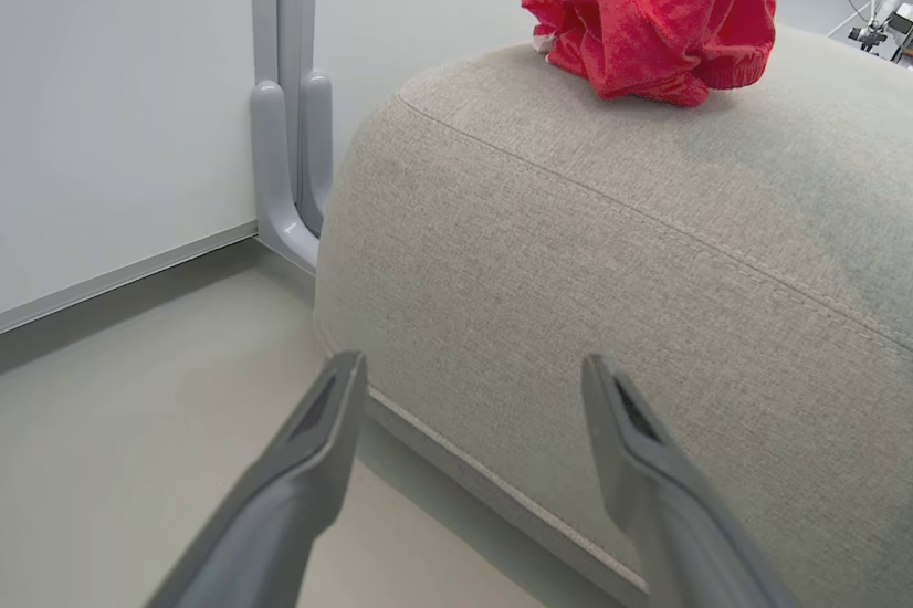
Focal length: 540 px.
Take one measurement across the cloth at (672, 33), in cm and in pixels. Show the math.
Physical span ≈ 14.8 cm
Edge pixels: (534, 33), (774, 33)
Span in the image = 774 - 534 = 240 px
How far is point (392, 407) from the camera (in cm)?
44.3
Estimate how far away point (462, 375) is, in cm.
38.0
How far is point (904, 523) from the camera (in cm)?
25.7
